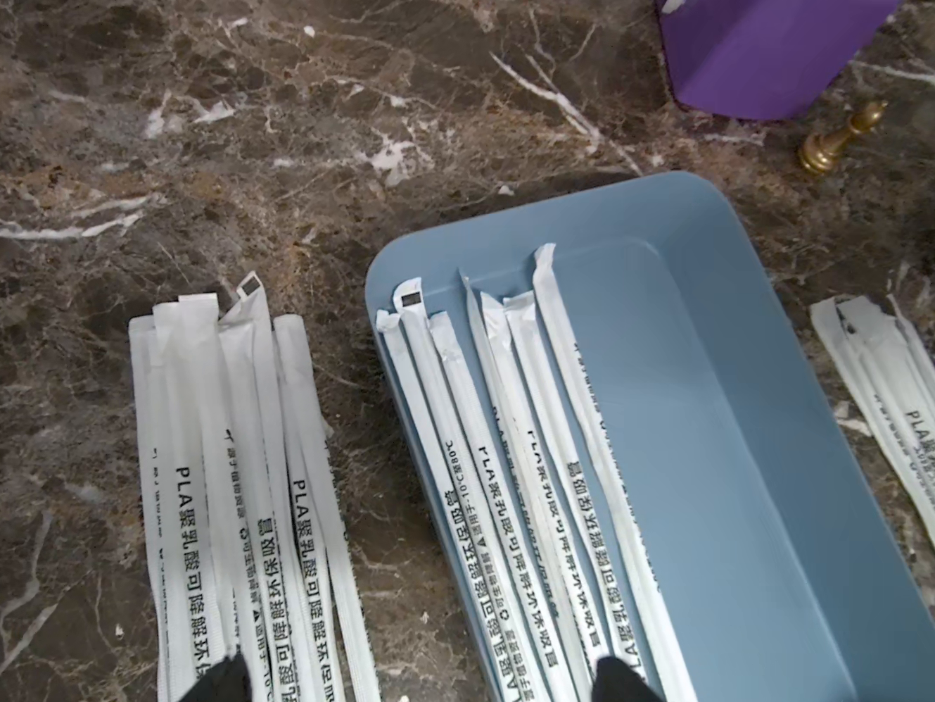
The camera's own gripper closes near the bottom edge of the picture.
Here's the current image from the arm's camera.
Q: What's the spacing between the jaw tips and the dark purple block at (x=756, y=57)? Round it.
A: Around 35 cm, I'd say.
